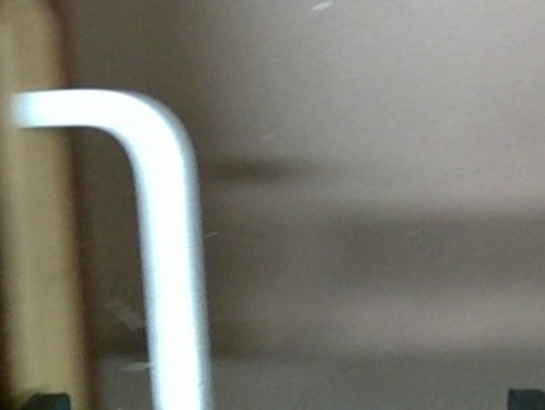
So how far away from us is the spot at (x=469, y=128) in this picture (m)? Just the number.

0.287

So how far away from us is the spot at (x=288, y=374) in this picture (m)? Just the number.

0.317

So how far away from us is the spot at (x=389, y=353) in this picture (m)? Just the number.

0.309

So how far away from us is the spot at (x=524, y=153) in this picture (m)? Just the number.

0.285

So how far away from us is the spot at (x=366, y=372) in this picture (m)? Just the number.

0.312

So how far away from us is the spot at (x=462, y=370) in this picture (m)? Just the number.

0.306

